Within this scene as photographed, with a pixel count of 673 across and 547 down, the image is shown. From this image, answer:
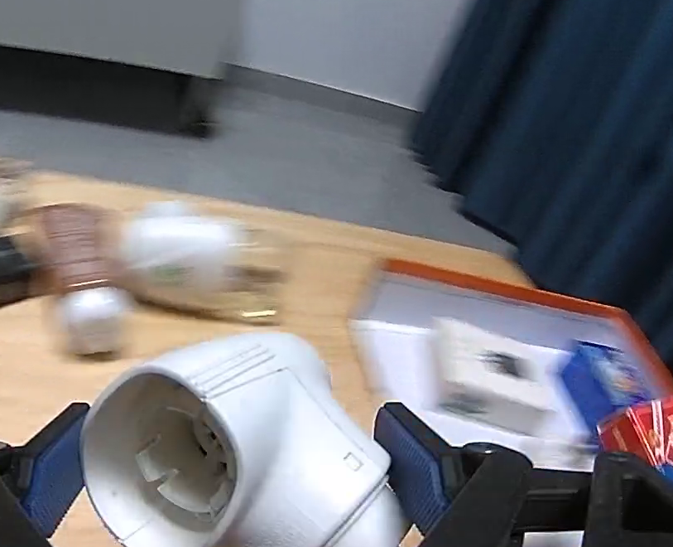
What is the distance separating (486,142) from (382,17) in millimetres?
488

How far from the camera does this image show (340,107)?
188.3cm

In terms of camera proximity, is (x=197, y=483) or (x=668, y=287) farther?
(x=668, y=287)

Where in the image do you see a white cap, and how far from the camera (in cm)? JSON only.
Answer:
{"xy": [94, 321], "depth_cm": 27.2}

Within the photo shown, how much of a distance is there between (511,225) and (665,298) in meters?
0.512

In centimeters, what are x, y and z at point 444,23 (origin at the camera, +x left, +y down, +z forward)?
(-35.2, -75.9, 177.7)

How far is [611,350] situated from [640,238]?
885 mm

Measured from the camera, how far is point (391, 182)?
5.335 ft

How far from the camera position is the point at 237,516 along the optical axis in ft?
0.354

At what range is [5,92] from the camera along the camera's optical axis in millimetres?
1218

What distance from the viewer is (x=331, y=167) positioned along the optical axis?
1546 mm

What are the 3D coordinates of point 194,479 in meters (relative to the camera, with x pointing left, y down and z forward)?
(0.031, 0.046, 0.130)

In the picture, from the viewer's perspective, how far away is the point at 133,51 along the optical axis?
3.699 feet

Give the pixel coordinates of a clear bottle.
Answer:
(181,259)

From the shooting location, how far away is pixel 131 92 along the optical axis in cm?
144.3

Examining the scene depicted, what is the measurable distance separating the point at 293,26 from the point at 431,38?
0.437m

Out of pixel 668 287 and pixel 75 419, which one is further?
pixel 668 287

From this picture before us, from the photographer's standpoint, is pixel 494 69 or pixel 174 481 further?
pixel 494 69

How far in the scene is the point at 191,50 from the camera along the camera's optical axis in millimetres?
1167
